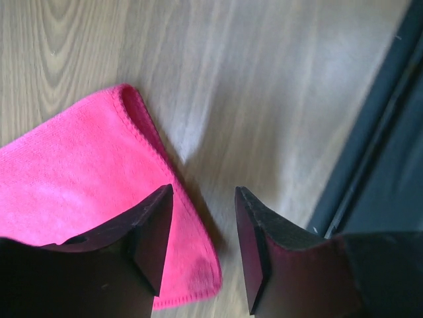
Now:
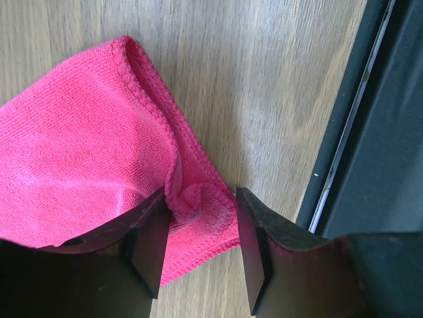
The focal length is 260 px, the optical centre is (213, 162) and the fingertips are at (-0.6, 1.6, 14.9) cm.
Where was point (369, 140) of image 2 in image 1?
[367, 208]
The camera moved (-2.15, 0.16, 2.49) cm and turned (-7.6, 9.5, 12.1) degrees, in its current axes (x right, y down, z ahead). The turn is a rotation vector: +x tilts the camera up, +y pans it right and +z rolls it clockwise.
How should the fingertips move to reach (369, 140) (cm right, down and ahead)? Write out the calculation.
Match in image 1: (367, 208)
Lens distortion: small
Corrected for the turn = (367, 208) rotated by (7.6, -9.5, -12.1) degrees = (315, 145)
Parallax in x = 315 - 369 = -54 px
Pixels from centre = 315 - 213 = 102 px
Depth = (focal length · move right - pixels from centre · move ahead) / parallax = (260 · (-2.15) - 102 · 2.49) / (-54) = (-559 - 253.98) / (-54) = -812.98 / (-54) = 15.1 cm
Right of the camera = (x - centre x) · depth / focal length = (369 - 213) · 15.1 / 260 = 9.1 cm
Down from the camera = (y - centre y) · depth / focal length = (140 - 162) · 15.1 / 260 = -1.3 cm
From the fingertips = (right, down, depth) - fingertips = (9.1, -1.3, 15.1) - (-0.6, 1.6, 14.9) = (9.7, -2.9, 0.2) cm
Is that point where the fingertips would close? no
